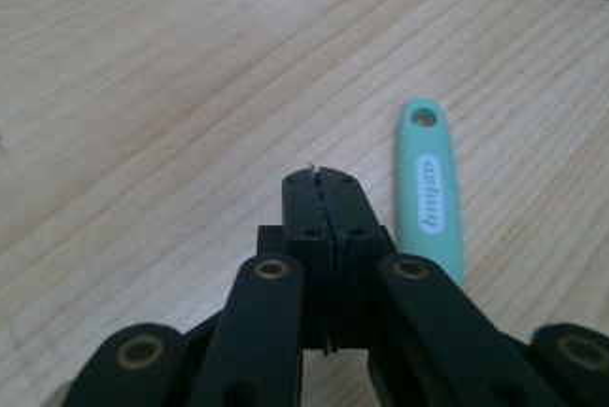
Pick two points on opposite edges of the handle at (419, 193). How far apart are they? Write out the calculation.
Real size ≈ 1.8 cm
Opposite edges: (393, 196), (456, 190)
Size in the image = √((456 − 393)² + (196 − 190)²) = 63 px
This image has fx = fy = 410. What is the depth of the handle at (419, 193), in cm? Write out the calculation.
Distance from the camera = focal length × real size ÷ size in the image = 410 × 1.8 ÷ 63 = 11.7 cm
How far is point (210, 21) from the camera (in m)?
0.166
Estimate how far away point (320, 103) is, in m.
0.145
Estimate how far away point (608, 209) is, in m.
0.121
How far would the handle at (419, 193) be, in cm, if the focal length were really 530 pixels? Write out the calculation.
Distance from the camera = focal length × real size ÷ size in the image = 530 × 1.8 ÷ 63 = 15.1 cm
